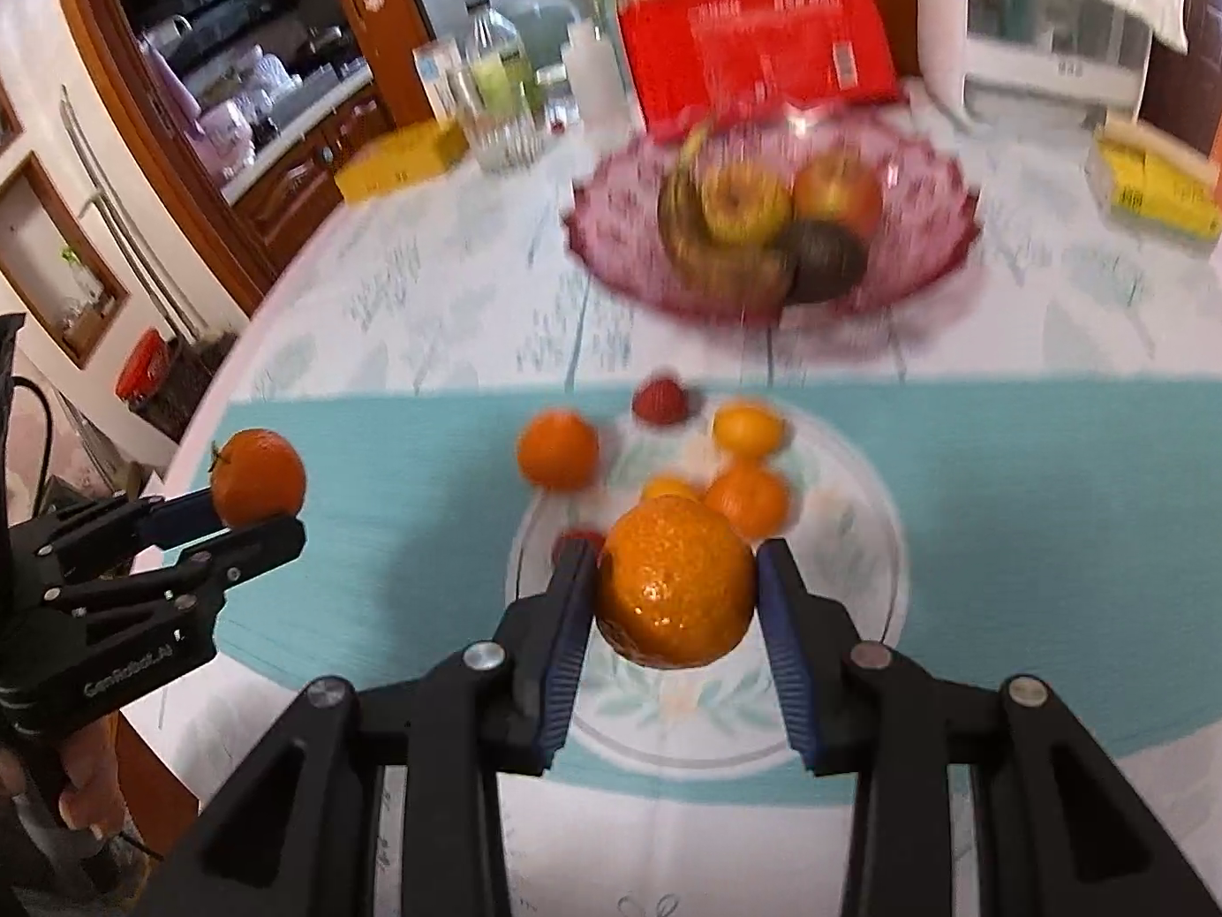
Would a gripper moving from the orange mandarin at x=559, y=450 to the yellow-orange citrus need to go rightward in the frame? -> Yes
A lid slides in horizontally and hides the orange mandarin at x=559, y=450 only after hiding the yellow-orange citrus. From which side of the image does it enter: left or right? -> Right
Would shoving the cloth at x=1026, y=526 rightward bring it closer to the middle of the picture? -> No
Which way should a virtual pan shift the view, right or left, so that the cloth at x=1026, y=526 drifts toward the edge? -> Left
